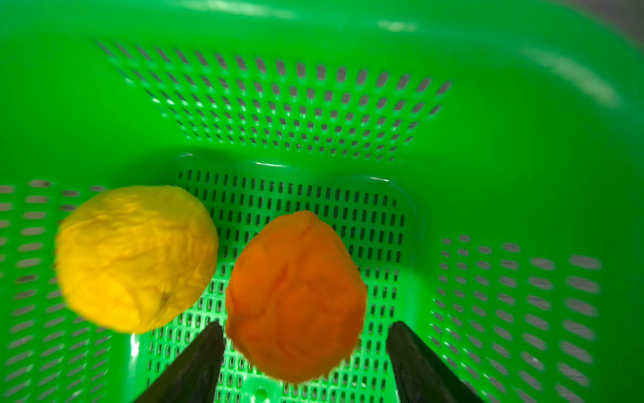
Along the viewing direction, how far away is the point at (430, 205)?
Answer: 145 millimeters
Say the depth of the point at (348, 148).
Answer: 131 millimeters
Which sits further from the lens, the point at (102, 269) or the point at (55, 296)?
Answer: the point at (55, 296)
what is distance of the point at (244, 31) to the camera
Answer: 72 millimeters
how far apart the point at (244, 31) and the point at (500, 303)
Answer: 152 millimeters
